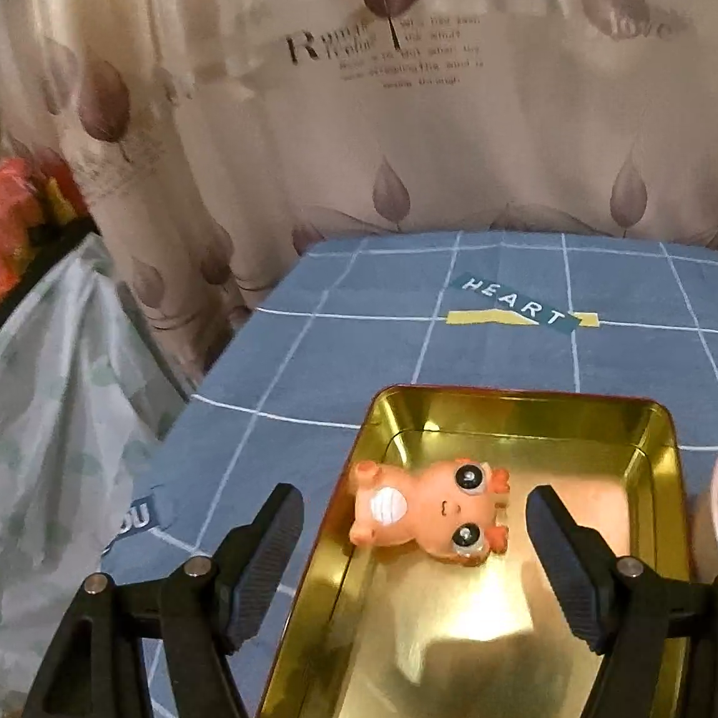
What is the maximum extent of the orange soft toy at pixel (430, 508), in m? I'd guess 0.075 m.
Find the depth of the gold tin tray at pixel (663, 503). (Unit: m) Maybe 0.167 m.
